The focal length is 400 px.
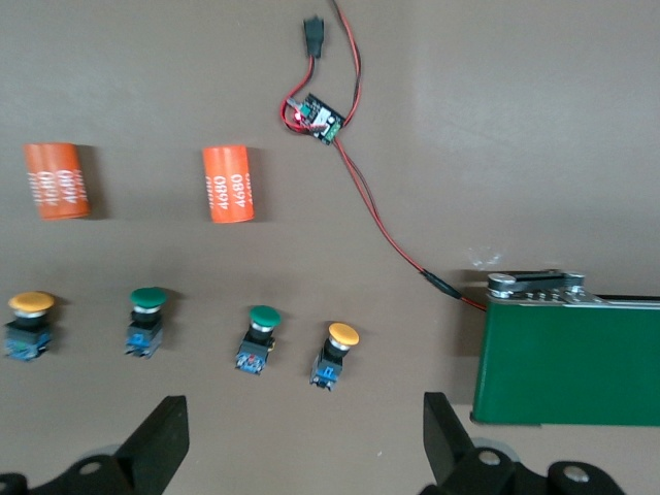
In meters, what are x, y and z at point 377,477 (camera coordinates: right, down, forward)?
(0.064, 0.322, 0.566)

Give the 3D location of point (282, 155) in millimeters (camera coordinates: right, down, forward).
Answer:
(-59, -111, 458)

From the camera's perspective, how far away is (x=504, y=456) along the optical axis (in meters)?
0.105

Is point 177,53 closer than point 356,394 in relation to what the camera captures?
Yes

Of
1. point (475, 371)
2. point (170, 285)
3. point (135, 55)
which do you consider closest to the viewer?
point (135, 55)

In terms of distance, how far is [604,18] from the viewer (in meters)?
0.429

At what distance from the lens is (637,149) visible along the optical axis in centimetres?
46.4

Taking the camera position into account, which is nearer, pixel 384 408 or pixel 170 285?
pixel 170 285

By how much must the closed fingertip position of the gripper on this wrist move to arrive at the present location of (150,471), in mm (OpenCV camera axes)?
(-45, 4, -45)

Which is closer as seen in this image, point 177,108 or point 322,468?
point 177,108

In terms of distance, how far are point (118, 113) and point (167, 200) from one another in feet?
0.352

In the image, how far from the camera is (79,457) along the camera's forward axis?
0.544 m

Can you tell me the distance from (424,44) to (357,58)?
0.074 metres

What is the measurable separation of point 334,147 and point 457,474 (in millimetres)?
400

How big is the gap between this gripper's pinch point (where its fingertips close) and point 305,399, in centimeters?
39.5

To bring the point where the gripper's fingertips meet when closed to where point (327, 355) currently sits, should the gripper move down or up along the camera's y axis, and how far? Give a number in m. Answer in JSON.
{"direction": "down", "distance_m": 0.063}

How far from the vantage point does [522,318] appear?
439mm

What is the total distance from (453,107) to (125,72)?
0.364 meters

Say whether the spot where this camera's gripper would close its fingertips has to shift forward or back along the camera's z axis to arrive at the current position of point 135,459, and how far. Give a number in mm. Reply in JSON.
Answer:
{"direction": "back", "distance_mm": 51}

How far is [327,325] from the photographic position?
510 millimetres

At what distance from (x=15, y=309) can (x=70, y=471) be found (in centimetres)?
47.0

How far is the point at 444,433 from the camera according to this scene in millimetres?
120

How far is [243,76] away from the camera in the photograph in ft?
1.431

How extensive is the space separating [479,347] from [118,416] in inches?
19.27

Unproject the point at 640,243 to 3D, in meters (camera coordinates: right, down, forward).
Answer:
(0.382, -0.010, 0.492)

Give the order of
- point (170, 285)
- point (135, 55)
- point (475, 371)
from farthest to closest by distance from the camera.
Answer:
point (475, 371)
point (170, 285)
point (135, 55)

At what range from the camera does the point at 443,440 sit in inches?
4.76
